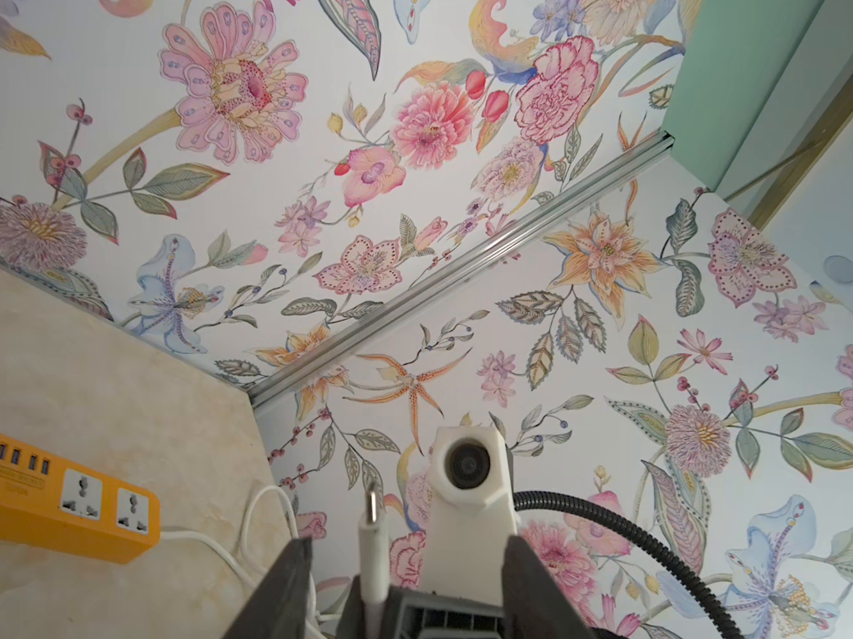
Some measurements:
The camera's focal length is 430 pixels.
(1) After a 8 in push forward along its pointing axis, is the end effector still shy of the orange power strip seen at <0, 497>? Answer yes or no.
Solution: no
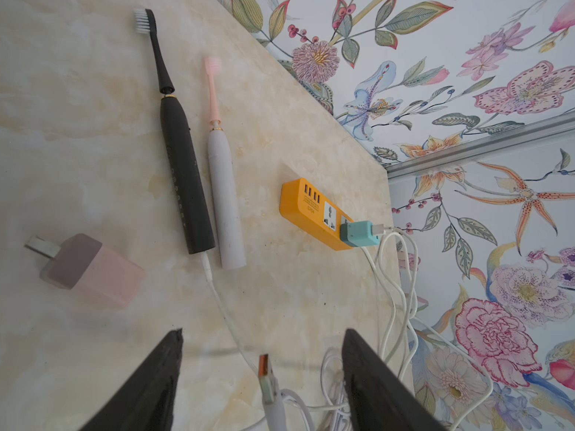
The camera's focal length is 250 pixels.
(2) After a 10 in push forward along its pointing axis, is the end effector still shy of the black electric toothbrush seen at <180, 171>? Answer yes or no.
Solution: no
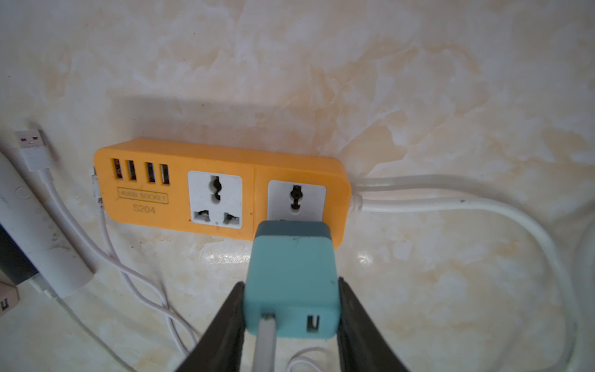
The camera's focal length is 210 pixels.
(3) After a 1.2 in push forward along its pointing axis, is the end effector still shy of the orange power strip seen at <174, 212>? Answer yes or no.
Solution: yes
